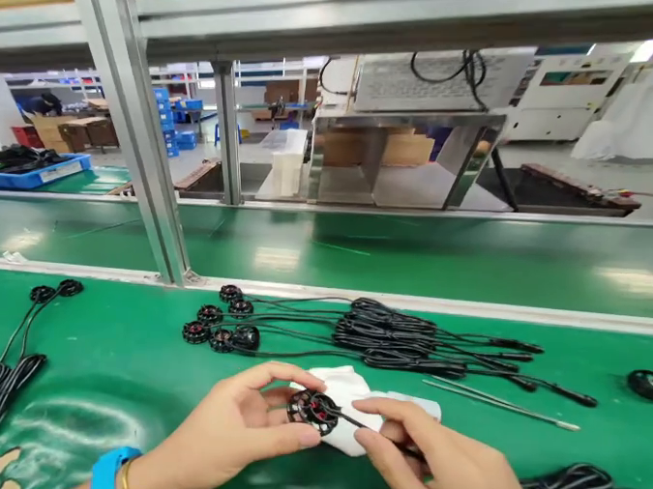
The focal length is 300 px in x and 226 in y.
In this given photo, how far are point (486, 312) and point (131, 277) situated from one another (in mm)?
589

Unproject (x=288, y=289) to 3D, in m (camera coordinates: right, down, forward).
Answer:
(-0.068, 0.103, 0.532)

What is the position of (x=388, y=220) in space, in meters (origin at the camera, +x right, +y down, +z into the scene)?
(0.151, -0.085, 0.864)

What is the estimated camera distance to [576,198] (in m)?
1.242

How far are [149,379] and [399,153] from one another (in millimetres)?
1332

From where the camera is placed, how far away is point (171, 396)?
12.60 inches

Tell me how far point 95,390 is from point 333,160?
4.090 ft

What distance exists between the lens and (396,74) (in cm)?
73.5

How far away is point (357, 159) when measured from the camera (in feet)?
4.390

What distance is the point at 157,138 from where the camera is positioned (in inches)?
12.95

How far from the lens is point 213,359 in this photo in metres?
0.377

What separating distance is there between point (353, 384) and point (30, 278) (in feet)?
2.012

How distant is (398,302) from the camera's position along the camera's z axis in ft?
1.720

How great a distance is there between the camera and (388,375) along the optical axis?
401mm

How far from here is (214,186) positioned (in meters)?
1.319

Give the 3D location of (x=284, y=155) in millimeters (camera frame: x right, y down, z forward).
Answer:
(-125, -346, 884)
